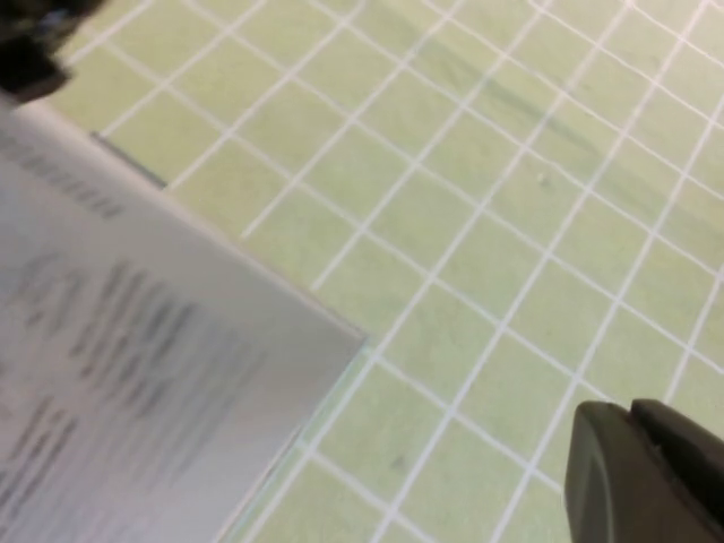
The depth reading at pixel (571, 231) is 34cm.
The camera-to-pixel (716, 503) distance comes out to 8cm.
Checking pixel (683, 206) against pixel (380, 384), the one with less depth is pixel (380, 384).
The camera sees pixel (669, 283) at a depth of 34cm.
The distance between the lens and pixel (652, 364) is 31cm.
